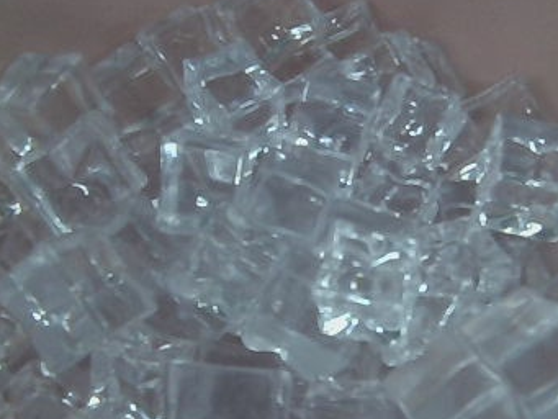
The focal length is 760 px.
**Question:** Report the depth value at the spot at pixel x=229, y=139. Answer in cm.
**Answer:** 21.2

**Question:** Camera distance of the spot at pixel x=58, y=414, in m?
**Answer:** 0.163

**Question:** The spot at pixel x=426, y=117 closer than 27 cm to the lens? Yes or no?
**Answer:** yes

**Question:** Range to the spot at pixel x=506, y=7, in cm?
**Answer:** 21.9

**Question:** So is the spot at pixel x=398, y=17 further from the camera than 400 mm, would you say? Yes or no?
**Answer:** no

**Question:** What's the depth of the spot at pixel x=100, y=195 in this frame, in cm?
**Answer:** 20.3

